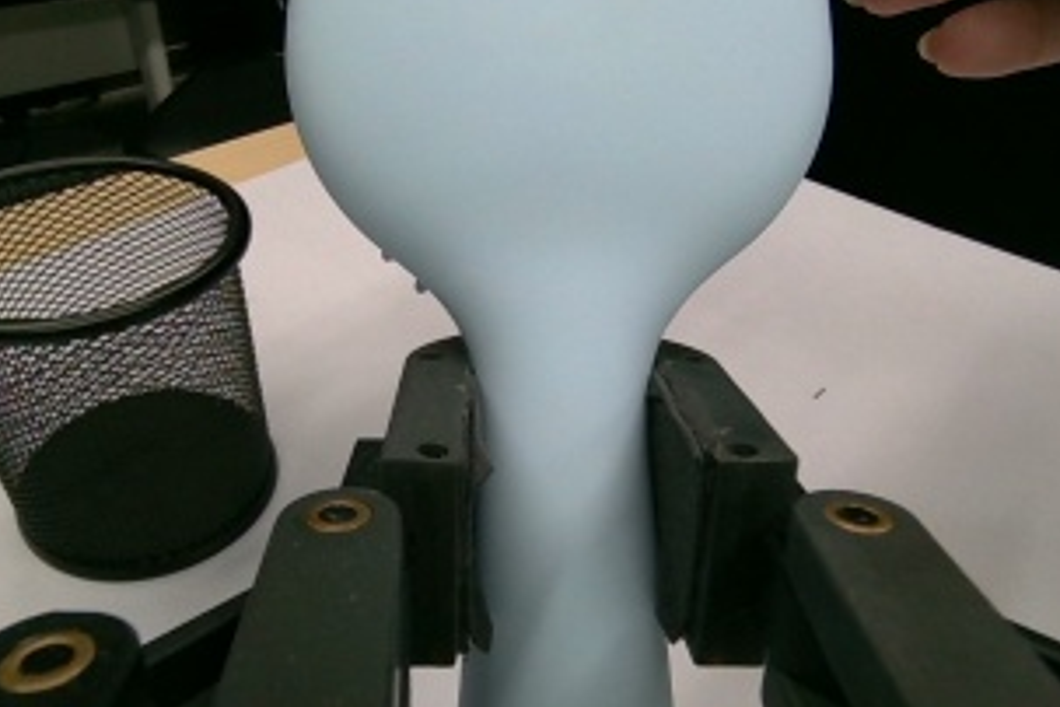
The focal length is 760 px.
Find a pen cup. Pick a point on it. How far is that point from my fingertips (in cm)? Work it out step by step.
Where the fingertips would meet: at (570, 416), depth ≈ 11.2 cm
Pen cup: at (57, 271), depth ≈ 23.1 cm
Ahead = object depth − fingertip depth = 23.1 − 11.2 = 11.9 cm
Right of the fingertips ≈ -14.6 cm
Down from the fingertips ≈ -4.2 cm
Total distance = √(ahead² + right² + down²) = √(11.9² + (-14.6)² + (-4.2)²) = 19.3 cm
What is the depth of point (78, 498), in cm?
21.0
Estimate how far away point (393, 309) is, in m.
0.351
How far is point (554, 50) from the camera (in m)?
0.089
